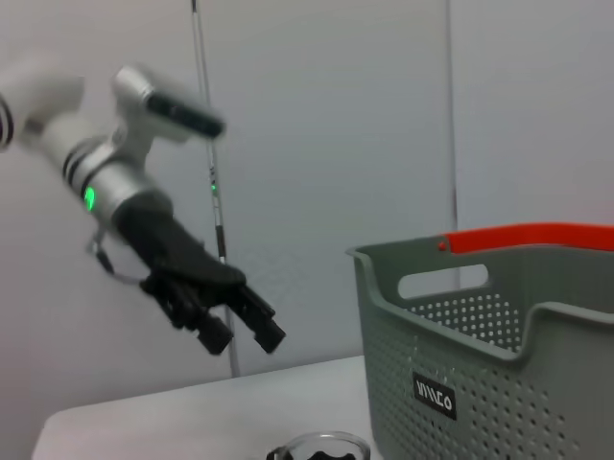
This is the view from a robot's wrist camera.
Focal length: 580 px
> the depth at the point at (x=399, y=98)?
Approximately 82.8 cm.
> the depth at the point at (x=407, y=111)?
Approximately 83.4 cm.
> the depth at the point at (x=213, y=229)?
Approximately 78.3 cm.
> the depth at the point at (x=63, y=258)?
Approximately 74.1 cm.
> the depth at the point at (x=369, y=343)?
Approximately 53.8 cm.
